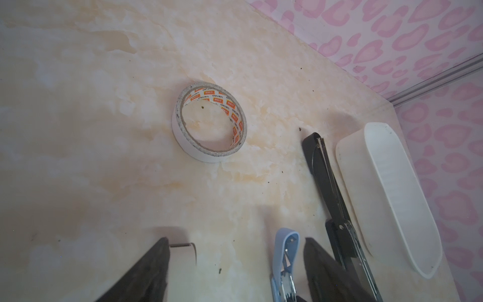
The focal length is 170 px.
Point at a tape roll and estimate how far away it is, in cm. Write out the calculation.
Position in the image: (203, 90)
Endpoints: (176, 140), (238, 103)
Apparent size = sqrt((238 - 176)^2 + (140 - 103)^2) = 72 px
True size: about 9.1 cm
Distance from the camera = focal length * true size / apparent size = 170 * 9.1 / 72 = 21.5 cm
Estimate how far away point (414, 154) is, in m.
0.611
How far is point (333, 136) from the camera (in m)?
0.367
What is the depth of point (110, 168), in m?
0.158
